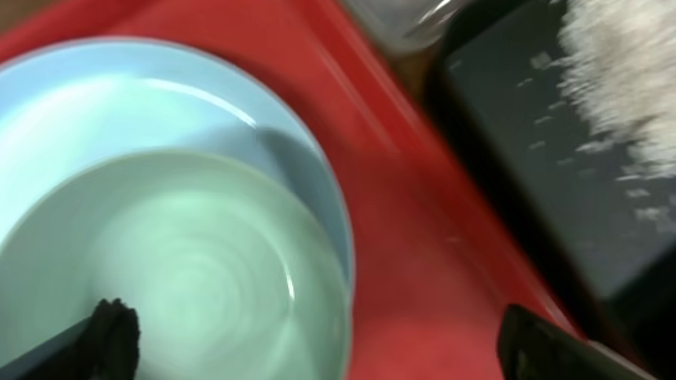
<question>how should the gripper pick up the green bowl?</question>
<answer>pinch it gently by the rim</answer>
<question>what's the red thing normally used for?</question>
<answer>it's a tray, normally used for carrying or holding dishes and other items.</answer>
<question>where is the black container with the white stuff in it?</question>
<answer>it's next to the red tray, on the right side.</answer>
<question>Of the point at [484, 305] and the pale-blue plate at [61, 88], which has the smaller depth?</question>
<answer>The pale-blue plate at [61, 88].</answer>
